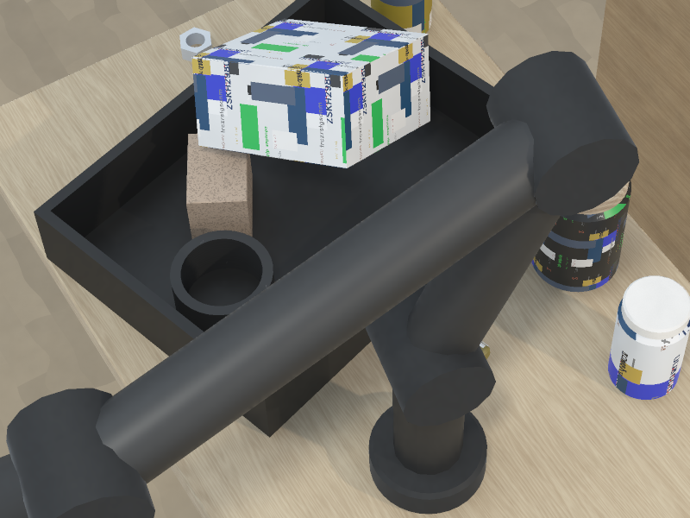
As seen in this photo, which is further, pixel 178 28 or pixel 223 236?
pixel 178 28

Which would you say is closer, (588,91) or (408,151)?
(588,91)

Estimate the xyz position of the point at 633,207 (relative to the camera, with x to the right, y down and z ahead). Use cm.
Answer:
(41.4, -7.4, 249.9)

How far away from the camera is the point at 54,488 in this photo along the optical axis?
3.637 feet

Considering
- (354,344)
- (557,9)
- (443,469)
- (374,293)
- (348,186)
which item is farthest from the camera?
(557,9)

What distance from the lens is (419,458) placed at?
4.856ft

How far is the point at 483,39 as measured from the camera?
303.4 cm

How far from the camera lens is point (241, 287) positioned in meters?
1.659

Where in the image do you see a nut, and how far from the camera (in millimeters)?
(194,39), 1839 millimeters

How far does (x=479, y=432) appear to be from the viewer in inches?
60.00

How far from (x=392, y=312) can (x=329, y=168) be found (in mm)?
384

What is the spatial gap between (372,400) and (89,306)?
28.9 cm

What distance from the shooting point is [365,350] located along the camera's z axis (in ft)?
5.309

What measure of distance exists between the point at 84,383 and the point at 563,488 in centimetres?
126.7

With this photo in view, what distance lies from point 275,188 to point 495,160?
0.567m

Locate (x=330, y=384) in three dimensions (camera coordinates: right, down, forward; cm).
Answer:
(-1.3, 11.5, 159.8)

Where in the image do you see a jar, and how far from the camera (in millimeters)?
[649,337], 1494 millimeters

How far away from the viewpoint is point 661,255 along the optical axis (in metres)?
1.670

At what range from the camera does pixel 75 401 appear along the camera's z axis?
1.142 metres
